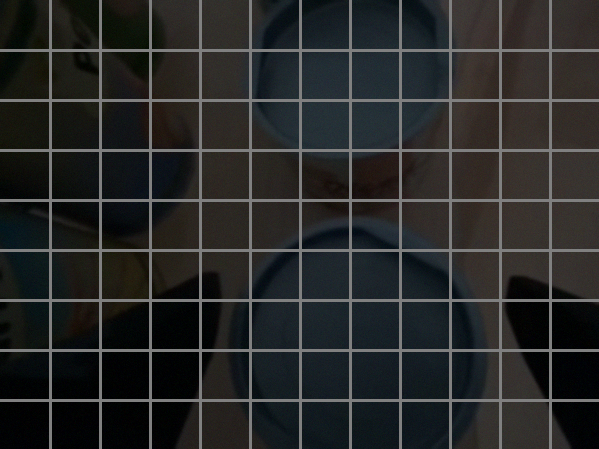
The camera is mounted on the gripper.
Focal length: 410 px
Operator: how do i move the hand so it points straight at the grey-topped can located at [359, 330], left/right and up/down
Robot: 4 millimeters left, 2 millimeters down
